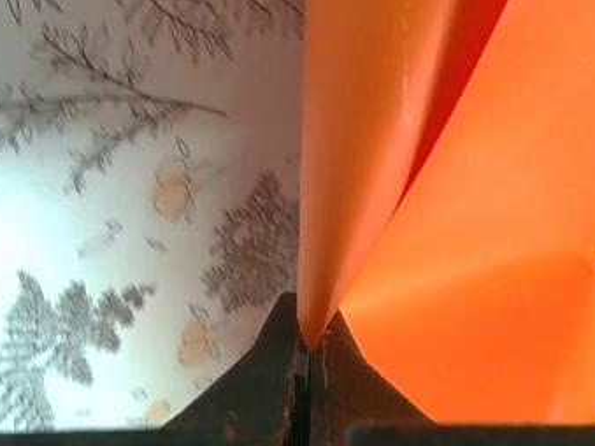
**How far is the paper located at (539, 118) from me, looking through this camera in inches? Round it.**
7 in

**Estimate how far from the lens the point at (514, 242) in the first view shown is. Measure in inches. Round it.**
8 in

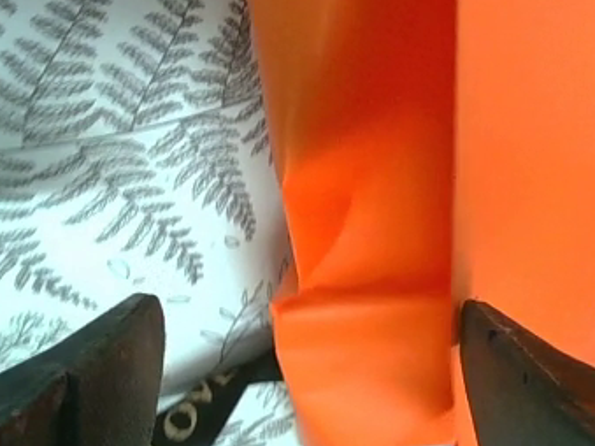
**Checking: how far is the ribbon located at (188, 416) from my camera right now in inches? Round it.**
8 in

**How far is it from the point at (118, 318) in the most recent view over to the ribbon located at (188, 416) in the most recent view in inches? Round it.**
4 in

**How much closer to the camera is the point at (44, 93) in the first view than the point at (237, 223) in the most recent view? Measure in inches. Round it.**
2 in

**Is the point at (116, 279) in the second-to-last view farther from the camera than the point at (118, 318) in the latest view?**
yep

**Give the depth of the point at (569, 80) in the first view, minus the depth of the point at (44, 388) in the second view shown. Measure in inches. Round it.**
4 in

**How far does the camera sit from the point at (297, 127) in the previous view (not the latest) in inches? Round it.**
8 in

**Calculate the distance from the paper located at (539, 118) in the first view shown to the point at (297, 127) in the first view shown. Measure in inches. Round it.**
3 in

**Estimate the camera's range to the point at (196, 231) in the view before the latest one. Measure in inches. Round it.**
7 in

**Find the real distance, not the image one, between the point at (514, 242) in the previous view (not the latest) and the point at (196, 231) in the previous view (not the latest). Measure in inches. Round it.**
4 in

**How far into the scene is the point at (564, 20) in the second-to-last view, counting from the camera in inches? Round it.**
7 in

